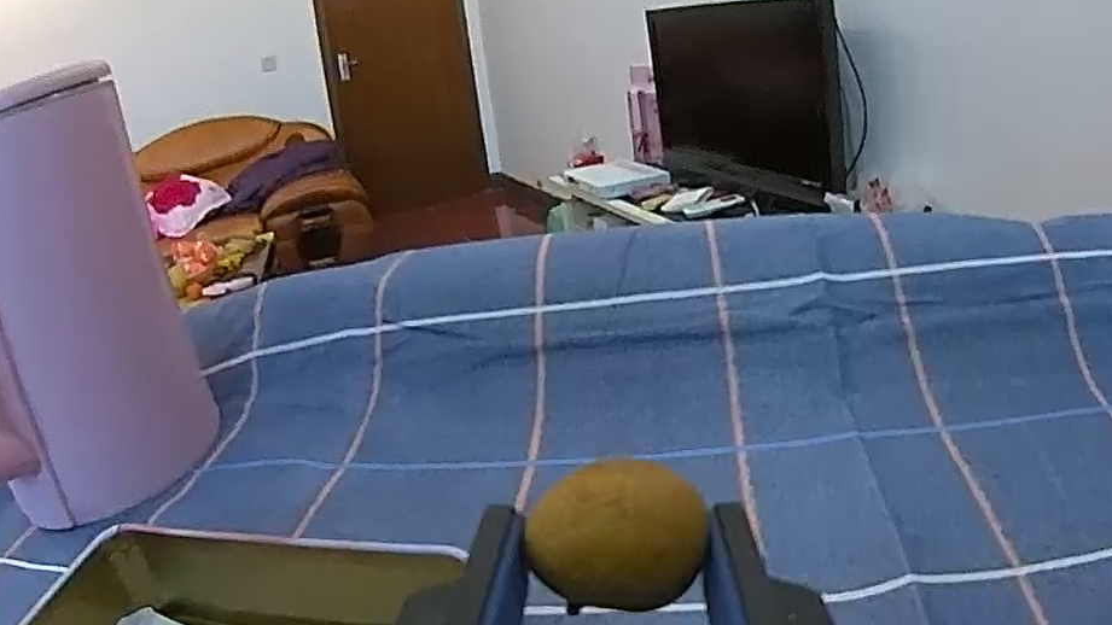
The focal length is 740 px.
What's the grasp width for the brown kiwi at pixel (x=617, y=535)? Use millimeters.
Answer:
28 millimeters.
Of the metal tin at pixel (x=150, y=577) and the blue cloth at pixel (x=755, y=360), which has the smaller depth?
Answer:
The metal tin.
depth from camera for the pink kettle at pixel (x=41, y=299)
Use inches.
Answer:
10.4 inches.
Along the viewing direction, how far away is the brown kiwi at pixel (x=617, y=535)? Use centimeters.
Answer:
10.7 centimeters.
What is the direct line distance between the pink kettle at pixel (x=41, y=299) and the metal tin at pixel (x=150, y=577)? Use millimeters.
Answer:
147 millimeters.
